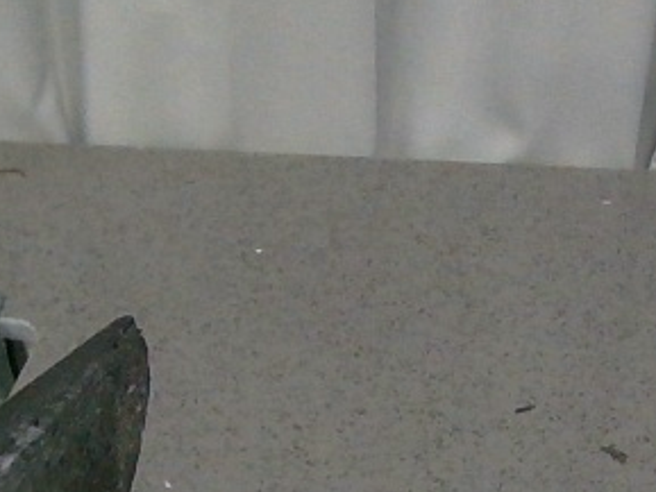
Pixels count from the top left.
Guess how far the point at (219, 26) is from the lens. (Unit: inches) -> 23.6 in
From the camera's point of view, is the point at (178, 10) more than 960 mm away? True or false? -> false
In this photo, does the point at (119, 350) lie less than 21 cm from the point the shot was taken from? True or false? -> true
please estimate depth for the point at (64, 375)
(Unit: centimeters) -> 9.0 cm
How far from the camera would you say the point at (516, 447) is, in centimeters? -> 44.0 cm
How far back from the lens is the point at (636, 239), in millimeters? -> 569 mm
